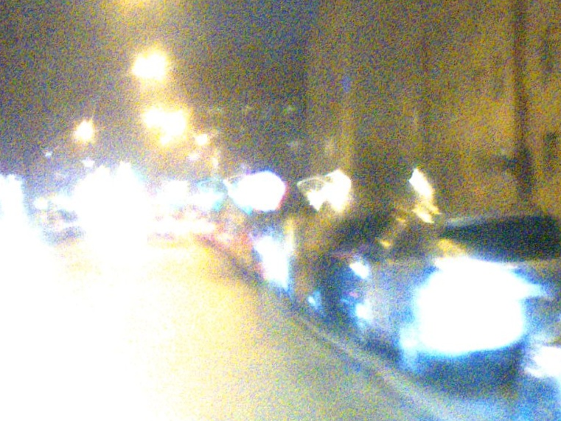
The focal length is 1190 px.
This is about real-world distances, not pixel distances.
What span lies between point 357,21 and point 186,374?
180ft

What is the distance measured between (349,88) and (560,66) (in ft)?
107

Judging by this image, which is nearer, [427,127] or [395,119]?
[427,127]

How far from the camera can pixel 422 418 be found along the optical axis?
35.5 ft

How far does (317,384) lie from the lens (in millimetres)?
11130

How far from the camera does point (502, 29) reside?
40.0 metres

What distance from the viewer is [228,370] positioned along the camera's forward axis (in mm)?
11827

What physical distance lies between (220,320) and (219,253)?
98.0 ft

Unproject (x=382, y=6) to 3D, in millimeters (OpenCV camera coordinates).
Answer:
(5482, -10538, 65136)

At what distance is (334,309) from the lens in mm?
16153

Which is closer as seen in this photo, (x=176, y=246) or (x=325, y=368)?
(x=325, y=368)

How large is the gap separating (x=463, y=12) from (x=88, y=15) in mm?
15869

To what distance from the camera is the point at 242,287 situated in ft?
88.3

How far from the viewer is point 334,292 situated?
16098mm

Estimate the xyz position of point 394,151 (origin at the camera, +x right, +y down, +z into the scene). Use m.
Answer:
(6.10, -3.05, 65.05)

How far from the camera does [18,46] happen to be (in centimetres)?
5064

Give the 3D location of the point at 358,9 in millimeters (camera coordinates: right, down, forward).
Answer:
(4193, -10368, 65163)

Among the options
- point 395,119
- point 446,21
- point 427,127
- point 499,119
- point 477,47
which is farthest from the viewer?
point 395,119

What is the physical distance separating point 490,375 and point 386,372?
3.06 feet

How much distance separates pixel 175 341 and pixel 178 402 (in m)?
4.89

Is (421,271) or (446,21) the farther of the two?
(446,21)

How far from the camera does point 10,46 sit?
50.2m

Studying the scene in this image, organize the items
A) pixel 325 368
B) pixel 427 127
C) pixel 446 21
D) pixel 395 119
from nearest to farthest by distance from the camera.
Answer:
pixel 325 368 → pixel 446 21 → pixel 427 127 → pixel 395 119
